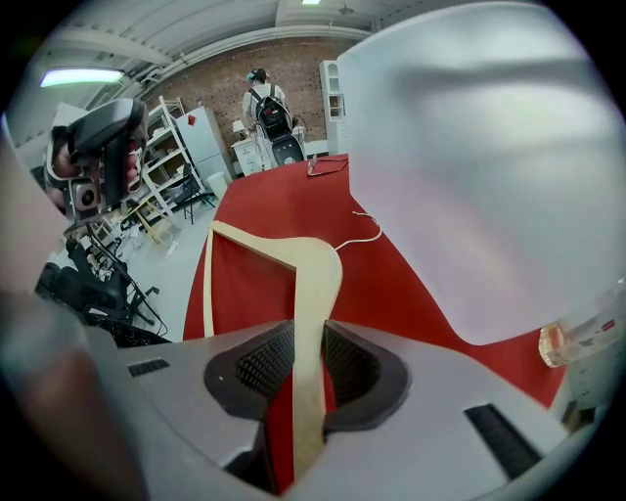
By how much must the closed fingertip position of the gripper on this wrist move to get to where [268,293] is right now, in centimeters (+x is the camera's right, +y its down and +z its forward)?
(-5.0, 0.5, 8.2)

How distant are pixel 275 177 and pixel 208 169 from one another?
2.97m

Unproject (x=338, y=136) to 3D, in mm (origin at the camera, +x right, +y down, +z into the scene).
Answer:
(540, -2226, 2491)

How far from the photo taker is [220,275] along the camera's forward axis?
21.9cm

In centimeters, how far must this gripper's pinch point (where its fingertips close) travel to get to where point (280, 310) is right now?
7.5

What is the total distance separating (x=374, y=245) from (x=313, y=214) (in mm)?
126

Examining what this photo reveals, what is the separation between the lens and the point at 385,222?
0.21 m

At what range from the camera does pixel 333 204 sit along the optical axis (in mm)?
291

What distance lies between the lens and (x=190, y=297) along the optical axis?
0.629ft

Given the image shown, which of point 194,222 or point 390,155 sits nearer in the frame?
point 390,155

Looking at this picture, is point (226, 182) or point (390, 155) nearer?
point (390, 155)

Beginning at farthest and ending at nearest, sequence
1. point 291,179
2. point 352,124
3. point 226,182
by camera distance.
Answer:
point 226,182
point 291,179
point 352,124

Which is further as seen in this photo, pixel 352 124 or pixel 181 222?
pixel 181 222

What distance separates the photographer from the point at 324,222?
0.850 ft

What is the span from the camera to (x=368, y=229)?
23.3cm

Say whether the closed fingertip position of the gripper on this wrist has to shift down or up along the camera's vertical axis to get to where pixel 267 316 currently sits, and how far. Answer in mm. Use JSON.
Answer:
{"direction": "down", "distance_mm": 29}

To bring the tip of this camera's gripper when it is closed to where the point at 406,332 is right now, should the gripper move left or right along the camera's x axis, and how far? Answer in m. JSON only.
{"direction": "right", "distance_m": 0.109}

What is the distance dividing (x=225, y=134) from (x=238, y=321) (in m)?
3.83

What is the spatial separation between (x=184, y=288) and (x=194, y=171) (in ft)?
7.79

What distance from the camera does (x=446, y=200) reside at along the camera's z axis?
10.1 cm

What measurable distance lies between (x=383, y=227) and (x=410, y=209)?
0.218 feet

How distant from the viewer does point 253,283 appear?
0.659 ft

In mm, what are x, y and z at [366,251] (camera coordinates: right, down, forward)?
(79, 4, 207)

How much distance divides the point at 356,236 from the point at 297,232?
9.8 centimetres

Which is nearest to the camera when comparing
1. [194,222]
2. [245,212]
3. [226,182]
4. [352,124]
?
[352,124]

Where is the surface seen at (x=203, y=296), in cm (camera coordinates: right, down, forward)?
(-16.4, 7.1, 19.2)

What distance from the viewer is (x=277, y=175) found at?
43.7 cm
